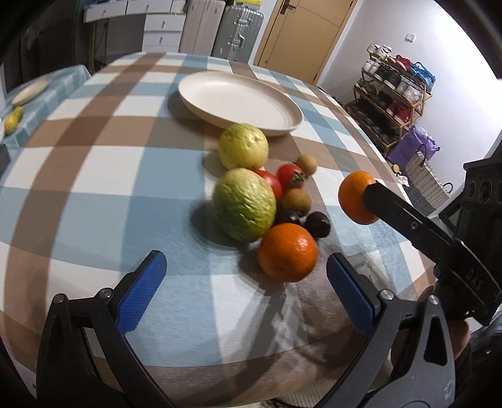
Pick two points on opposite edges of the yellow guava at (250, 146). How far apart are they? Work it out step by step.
True size ≈ 5.8 cm
Edges: (218, 146), (269, 147)
Size in the image = √((269 − 218)² + (147 − 146)²) = 51 px
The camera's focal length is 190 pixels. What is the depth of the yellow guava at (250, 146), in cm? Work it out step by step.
Depth = focal length × true size / size in the image = 190 × 5.8 / 51 = 21.6 cm
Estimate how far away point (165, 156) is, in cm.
22.5
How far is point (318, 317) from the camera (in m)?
0.158
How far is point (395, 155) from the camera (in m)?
1.413
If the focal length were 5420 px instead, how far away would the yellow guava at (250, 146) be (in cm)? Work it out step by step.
Depth = focal length × true size / size in the image = 5420 × 5.8 / 51 = 616.4 cm
